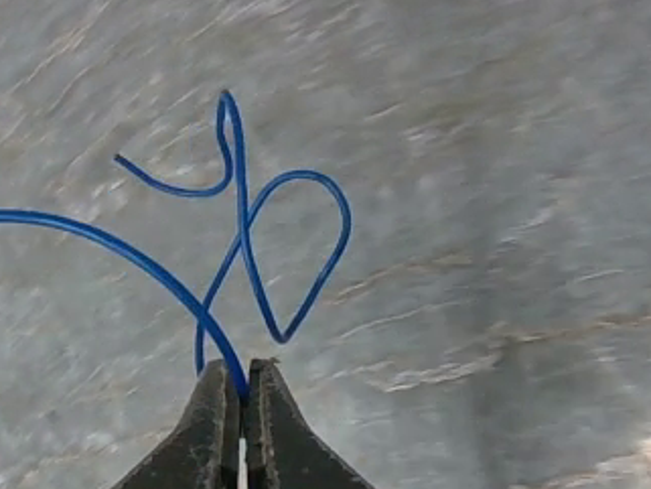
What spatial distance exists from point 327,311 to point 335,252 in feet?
0.059

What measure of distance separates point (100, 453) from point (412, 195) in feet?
0.425

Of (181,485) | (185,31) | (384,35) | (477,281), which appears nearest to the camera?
(181,485)

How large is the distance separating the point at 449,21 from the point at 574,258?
0.081 meters

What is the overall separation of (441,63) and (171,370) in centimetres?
12.6

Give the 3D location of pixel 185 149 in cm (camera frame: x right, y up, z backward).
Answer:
(-4.7, 3.2, -26.3)

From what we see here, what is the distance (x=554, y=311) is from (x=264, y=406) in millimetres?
126

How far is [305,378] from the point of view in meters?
0.237

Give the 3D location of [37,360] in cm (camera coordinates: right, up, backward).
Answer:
(-9.9, -4.0, -26.4)

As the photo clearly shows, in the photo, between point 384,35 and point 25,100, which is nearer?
point 384,35

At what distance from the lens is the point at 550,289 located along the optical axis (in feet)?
0.733

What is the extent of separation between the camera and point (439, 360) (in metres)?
0.228

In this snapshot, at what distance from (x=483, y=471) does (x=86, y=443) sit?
0.417 feet

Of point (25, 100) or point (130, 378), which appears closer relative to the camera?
point (130, 378)

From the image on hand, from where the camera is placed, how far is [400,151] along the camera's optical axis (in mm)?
242

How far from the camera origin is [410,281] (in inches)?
9.22

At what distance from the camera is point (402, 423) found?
0.745ft

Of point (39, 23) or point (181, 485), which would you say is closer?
point (181, 485)

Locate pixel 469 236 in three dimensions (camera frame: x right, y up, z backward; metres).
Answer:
(0.041, 0.002, -0.232)

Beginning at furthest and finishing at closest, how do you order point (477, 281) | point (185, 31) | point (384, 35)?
point (185, 31) → point (384, 35) → point (477, 281)

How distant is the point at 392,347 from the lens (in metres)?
0.232

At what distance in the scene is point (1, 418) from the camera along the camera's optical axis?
0.264 meters

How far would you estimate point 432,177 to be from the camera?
23.8 cm
